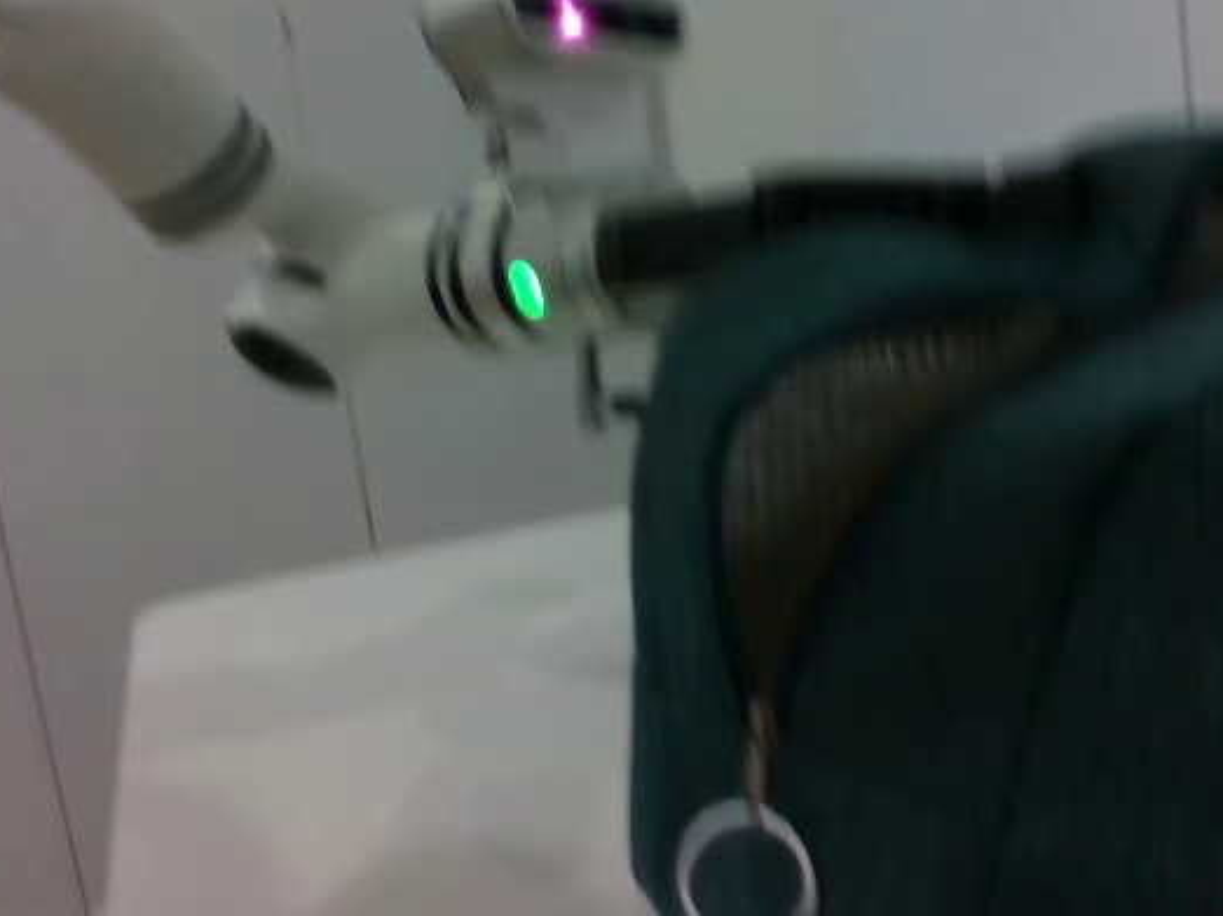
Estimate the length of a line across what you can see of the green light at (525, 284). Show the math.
True size ≈ 2.1 cm
Edge pixels: (517, 260), (537, 320)
Size in the image = sqrt((537 - 517)^2 + (320 - 260)^2) = 63 px
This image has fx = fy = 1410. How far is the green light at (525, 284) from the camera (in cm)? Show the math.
Distance from the camera = focal length * true size / size in the image = 1410 * 2.1 / 63 = 47.0 cm
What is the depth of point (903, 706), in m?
0.288
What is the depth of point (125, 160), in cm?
48.4
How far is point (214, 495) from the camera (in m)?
1.560
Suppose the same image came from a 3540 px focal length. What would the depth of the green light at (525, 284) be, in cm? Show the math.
Distance from the camera = focal length * true size / size in the image = 3540 * 2.1 / 63 = 118.0 cm
